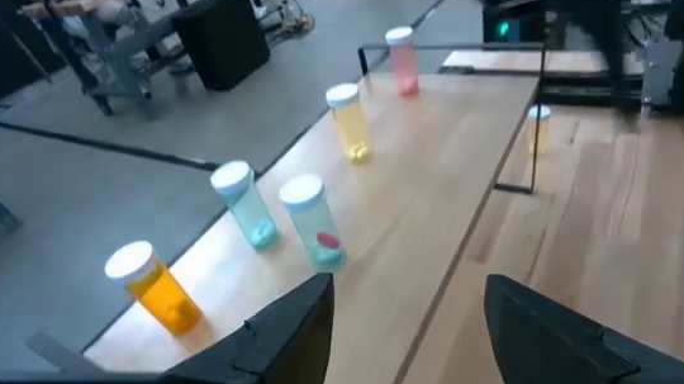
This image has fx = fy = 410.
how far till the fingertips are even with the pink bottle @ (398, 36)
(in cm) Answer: around 33.3 centimetres
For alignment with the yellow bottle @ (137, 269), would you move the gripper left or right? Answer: left
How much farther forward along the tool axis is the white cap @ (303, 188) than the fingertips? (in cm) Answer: around 13.6 centimetres
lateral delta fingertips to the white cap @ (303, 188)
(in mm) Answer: left: 55 millimetres
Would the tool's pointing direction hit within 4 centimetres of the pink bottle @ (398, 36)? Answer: no
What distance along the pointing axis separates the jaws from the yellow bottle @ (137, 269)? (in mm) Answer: around 99 millimetres
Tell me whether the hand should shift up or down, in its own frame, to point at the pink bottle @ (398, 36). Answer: up
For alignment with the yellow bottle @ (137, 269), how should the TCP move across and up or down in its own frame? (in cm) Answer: left: 14.0 centimetres, down: 4.2 centimetres
